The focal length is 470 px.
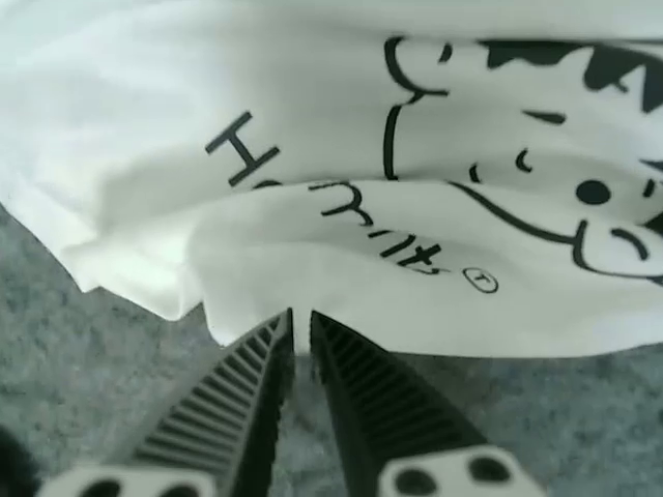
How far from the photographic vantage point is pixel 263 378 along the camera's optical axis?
0.331ft

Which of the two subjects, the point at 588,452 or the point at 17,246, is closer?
the point at 17,246

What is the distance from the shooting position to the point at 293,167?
15.1 cm

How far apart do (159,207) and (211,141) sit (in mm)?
29

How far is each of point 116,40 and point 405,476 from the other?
13.4cm

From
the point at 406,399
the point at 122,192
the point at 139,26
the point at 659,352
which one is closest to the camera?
the point at 406,399

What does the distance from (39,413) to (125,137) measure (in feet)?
0.39

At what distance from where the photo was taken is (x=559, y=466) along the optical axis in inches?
8.10

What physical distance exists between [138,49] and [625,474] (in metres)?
0.26

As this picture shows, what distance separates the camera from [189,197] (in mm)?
155

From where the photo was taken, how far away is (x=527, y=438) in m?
0.20

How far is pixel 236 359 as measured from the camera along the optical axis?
106mm

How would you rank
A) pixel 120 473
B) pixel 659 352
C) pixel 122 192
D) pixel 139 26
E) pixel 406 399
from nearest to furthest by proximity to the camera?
pixel 120 473 → pixel 406 399 → pixel 139 26 → pixel 122 192 → pixel 659 352

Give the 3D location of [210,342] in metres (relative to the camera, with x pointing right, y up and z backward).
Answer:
(-0.045, -0.035, -0.177)

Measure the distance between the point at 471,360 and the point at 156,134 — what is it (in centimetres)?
14.1

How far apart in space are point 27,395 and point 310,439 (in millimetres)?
113

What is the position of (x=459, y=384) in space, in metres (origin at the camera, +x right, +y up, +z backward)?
(0.052, -0.054, -0.188)

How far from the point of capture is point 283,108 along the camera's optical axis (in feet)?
0.47

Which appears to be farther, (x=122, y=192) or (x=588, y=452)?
(x=588, y=452)

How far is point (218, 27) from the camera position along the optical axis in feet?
0.43

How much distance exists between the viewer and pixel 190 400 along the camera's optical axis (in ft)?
0.31

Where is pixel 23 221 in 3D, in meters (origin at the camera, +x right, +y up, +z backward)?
(-0.102, 0.010, -0.157)

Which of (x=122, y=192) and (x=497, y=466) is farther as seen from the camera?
(x=122, y=192)
